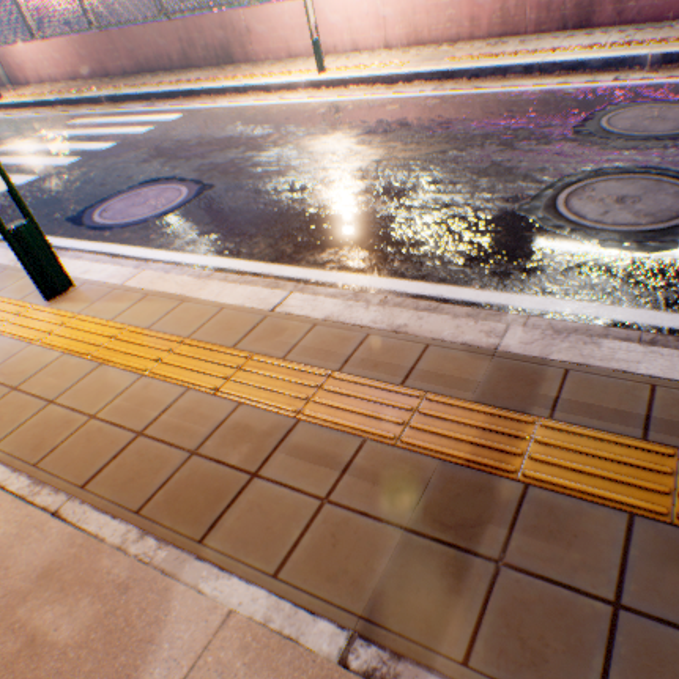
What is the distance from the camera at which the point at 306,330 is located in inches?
112

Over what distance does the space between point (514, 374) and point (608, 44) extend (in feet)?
24.4

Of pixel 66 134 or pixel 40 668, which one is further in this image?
pixel 66 134

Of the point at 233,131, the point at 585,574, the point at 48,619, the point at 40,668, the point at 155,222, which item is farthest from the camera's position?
the point at 233,131

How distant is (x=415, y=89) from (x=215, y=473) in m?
7.73

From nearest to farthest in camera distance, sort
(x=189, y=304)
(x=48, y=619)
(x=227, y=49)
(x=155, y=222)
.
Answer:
(x=48, y=619) → (x=189, y=304) → (x=155, y=222) → (x=227, y=49)

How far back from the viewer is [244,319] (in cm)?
308

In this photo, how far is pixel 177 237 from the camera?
16.3 feet

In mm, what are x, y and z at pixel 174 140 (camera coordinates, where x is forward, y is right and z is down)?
(8278, -2509, -3027)

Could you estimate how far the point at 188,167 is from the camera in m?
6.88

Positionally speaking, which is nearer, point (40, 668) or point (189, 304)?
point (40, 668)

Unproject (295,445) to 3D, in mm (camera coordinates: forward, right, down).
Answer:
(2146, -181, 456)

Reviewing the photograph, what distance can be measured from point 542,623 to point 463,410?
0.90 metres

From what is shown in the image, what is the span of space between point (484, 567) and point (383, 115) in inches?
270

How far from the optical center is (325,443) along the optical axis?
6.94ft

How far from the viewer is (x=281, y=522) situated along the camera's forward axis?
6.04 feet

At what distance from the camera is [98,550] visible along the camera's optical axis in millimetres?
1923

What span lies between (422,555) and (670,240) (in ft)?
9.44

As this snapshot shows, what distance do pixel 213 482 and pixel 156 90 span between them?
1151 cm

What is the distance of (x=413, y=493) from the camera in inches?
71.4

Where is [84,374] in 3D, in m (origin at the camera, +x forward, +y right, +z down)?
(2.94, -1.41, 0.21)

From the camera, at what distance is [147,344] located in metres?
3.04

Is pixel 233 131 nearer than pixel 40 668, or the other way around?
pixel 40 668
